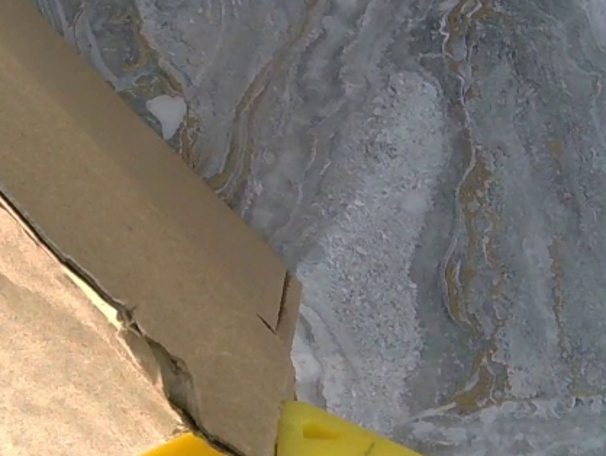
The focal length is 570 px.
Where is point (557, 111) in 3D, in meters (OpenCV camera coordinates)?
(0.125, -0.058, 0.286)

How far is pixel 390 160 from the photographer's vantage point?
0.279 meters

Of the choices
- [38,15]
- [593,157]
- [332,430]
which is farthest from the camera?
[593,157]

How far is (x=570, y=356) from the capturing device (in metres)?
0.279

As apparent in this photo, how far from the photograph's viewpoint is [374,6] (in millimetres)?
283

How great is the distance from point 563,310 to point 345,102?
14.5 centimetres

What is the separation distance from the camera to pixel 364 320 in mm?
273

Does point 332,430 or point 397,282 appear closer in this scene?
point 332,430

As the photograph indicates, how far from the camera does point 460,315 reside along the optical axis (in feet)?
0.907

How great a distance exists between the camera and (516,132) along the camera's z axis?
284 millimetres

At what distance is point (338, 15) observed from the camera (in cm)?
28.1

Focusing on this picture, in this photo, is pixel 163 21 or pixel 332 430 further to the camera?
pixel 163 21

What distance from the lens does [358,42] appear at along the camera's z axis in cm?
28.1

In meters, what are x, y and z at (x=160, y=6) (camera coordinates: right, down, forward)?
(-0.071, -0.110, 0.275)

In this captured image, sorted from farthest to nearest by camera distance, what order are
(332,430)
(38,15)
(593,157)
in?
1. (593,157)
2. (38,15)
3. (332,430)

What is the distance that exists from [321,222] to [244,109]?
0.219 ft

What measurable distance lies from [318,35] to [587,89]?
0.447 ft

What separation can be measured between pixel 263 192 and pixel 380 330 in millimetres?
87

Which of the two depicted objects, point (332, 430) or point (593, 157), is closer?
point (332, 430)

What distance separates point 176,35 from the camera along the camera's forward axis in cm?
27.5

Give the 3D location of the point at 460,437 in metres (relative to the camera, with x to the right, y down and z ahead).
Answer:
(0.074, 0.099, 0.273)

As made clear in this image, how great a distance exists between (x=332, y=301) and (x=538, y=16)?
0.175 meters

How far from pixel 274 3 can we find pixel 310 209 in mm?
104
